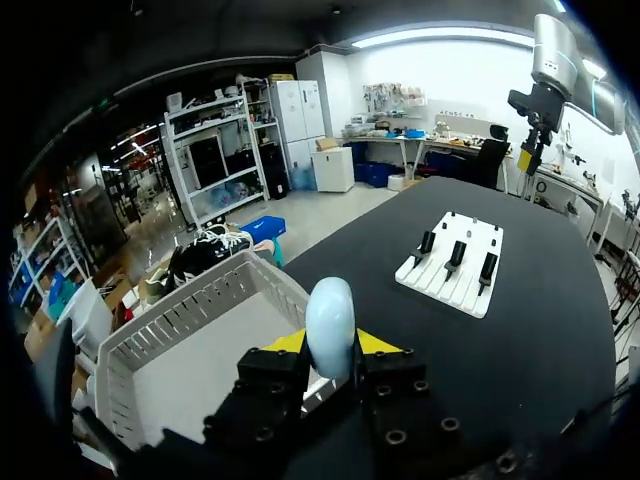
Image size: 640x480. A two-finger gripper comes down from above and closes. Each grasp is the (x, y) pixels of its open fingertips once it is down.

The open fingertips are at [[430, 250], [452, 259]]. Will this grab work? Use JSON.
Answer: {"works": false, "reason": "finger_hits_object"}

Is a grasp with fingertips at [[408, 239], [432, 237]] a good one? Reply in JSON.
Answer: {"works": false, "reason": "misses"}

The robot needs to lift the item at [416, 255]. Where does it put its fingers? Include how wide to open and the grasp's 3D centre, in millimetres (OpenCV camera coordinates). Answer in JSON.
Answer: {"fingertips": [[413, 246], [439, 253]], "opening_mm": 51, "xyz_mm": [165, -3, 355]}

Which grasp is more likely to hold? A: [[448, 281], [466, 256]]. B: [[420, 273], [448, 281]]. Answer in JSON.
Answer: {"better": "A", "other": "finger_hits_object"}

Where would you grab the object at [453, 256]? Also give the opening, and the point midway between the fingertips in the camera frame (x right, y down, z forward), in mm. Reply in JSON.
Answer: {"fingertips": [[443, 261], [465, 270]], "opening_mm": 42, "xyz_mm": [199, 24, 310]}

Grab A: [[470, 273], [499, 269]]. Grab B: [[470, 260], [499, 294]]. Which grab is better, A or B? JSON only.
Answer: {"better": "A", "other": "slips"}

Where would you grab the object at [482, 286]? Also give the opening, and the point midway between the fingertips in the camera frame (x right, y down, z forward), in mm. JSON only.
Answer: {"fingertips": [[473, 273], [496, 282]], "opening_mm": 43, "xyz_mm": [241, 42, 274]}

